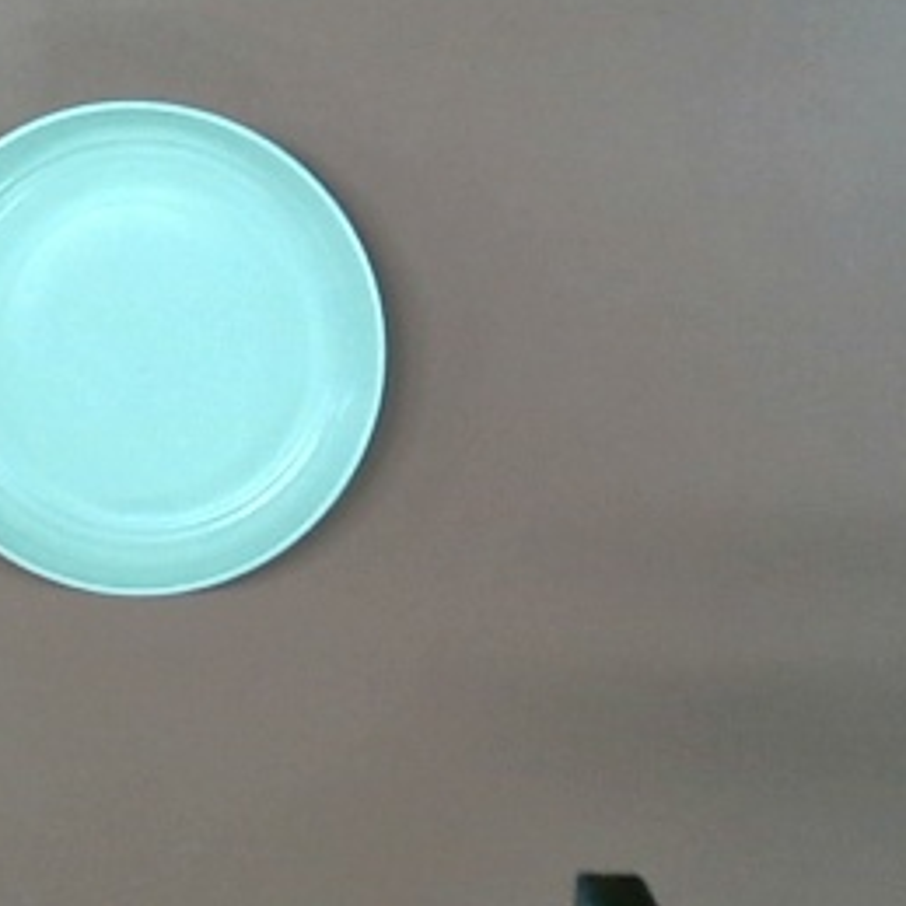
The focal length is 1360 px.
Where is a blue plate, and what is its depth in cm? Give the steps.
Pixel: (134, 309)
Edge pixels: (136, 103), (136, 592)
Size in the image = 592 − 103 = 489 px
Real size ≈ 19.8 cm
Depth = focal length × real size / size in the image = 1360 × 19.8 / 489 = 55.1 cm
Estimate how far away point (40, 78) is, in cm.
55.1
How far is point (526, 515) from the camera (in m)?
0.572
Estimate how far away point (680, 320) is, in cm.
55.9
